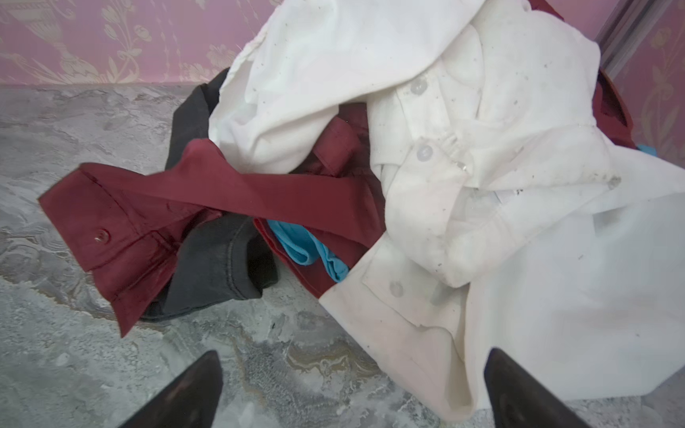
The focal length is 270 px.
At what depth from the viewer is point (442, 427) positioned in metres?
0.192

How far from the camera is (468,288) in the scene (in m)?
0.197

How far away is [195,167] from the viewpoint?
14.5 centimetres

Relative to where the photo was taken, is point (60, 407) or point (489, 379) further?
point (60, 407)

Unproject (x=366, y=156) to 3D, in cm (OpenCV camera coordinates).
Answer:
(2.2, -4.6, 22.9)

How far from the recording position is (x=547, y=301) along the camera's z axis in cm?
20.9

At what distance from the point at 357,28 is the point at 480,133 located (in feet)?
0.417

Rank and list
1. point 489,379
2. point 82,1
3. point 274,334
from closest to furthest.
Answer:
1. point 489,379
2. point 274,334
3. point 82,1

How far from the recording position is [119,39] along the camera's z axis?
450 mm

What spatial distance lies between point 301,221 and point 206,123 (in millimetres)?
250

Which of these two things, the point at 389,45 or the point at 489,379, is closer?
the point at 489,379

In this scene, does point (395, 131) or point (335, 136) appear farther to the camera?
point (335, 136)

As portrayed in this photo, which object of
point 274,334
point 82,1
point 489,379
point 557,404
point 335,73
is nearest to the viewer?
point 557,404

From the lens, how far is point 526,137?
0.624ft

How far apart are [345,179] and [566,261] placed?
0.206 meters

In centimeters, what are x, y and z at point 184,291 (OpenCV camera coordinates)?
(-11.6, 5.3, 20.0)

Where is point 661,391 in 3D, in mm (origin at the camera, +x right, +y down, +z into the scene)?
(238, 124, 192)

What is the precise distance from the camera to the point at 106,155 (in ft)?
1.256

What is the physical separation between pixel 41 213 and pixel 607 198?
58.9cm

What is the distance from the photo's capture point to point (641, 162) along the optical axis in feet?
0.626

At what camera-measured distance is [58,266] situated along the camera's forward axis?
29.2 cm

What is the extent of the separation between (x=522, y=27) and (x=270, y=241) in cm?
24.0

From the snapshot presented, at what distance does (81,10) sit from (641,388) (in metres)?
0.783
